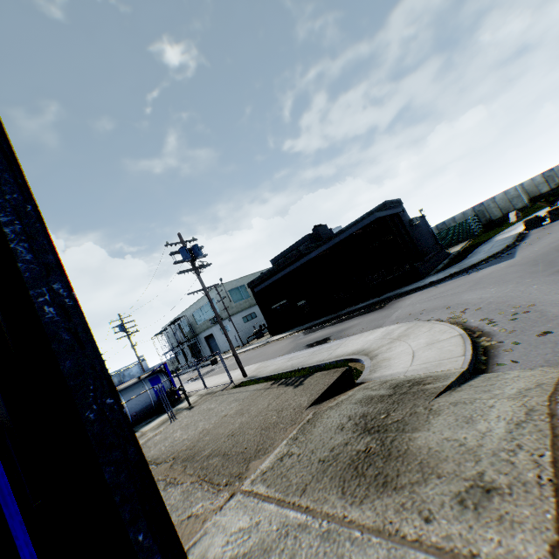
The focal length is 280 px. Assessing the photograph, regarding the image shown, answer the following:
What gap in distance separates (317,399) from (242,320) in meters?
37.3

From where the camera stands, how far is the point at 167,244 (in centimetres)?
1716

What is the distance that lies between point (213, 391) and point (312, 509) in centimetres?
1529

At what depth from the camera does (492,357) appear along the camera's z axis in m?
6.31

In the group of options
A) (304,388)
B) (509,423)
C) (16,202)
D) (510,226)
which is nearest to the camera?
(16,202)

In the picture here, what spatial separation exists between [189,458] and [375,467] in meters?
5.41

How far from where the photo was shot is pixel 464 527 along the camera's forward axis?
2.46 metres

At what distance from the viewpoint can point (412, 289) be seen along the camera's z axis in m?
19.0

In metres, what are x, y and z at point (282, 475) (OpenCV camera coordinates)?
(0.05, 3.17, 4.52)

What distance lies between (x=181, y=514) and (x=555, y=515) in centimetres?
517

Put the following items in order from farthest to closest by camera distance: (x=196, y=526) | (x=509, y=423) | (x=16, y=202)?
(x=196, y=526)
(x=509, y=423)
(x=16, y=202)

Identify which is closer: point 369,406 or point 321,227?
point 369,406

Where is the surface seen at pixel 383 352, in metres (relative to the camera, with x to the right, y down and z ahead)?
(3.52, 2.48, 9.50)

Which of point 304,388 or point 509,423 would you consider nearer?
point 509,423

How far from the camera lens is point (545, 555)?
6.64 feet

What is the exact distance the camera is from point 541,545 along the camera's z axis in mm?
2092

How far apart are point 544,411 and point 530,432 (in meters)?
0.40

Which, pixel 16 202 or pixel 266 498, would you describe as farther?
pixel 266 498

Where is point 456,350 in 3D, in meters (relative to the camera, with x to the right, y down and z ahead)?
(4.44, 1.79, 7.02)

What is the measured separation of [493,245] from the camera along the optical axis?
20.2 metres

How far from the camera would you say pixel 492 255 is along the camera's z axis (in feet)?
56.6

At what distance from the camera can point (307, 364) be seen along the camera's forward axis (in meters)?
12.8

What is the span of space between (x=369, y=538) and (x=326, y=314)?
25.0m
